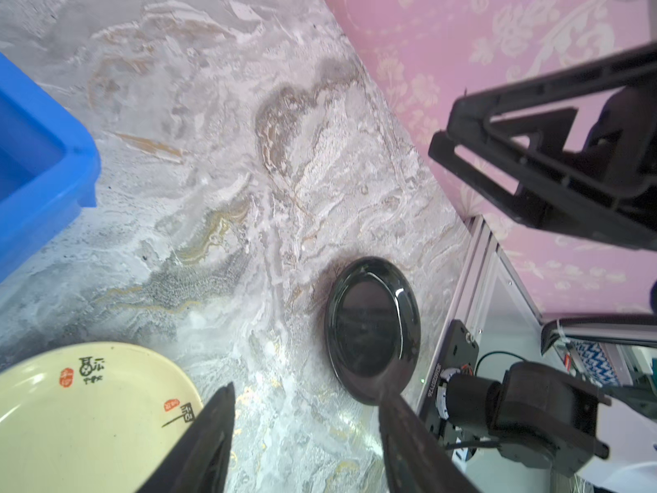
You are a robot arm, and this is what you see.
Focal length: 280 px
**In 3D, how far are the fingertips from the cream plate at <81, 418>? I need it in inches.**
about 7.0 in

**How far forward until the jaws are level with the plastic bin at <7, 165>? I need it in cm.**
about 11.8 cm

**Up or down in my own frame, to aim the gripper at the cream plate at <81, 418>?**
down

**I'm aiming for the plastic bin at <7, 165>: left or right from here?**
left

